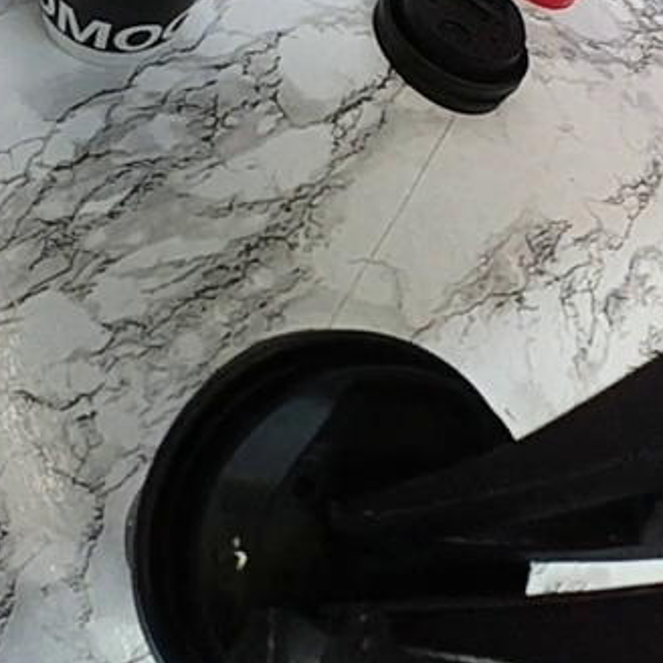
Ignoring the half of the frame that the black lid is missing from, which half remains to look at, left or right?
right
If the black lid slid a bit leftward in the camera's view, would the room between it and the gripper become larger or smaller?
smaller
